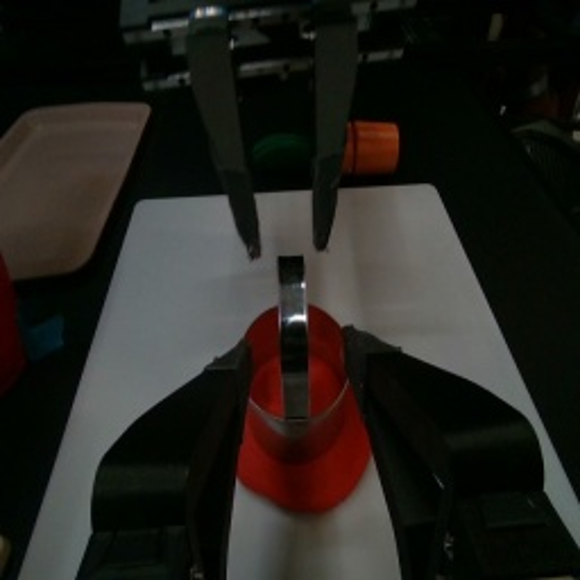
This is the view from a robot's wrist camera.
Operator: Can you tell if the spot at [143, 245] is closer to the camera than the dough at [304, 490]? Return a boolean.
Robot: false
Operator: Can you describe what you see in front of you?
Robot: A flat red disc lies on a white board, with a shiny metal ring-like object held upright over it between two dark gripper fingers. Another pair of gripper fingers reaches in from the far side. A pale tray sits to the left, and an orange-lidded container lies behind the board.
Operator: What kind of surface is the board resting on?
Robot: The board is resting on a dark, black-looking surface.
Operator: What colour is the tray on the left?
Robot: Pale pinkish beige
